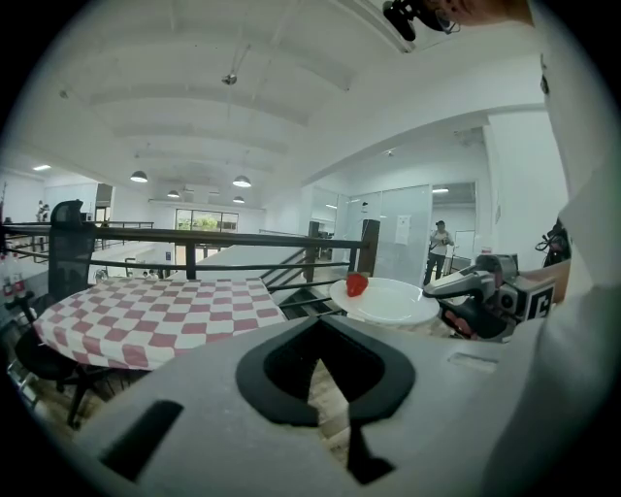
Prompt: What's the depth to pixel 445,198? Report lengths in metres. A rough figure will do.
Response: 3.95 m.

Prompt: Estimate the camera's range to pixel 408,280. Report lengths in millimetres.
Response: 3160 mm.

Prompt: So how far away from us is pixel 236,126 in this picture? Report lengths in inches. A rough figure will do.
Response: 113 in.

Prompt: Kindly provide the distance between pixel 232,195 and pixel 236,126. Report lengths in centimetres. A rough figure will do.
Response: 359 cm.

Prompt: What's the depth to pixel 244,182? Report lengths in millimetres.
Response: 3736 mm.

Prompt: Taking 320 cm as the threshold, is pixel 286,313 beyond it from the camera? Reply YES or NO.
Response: NO.

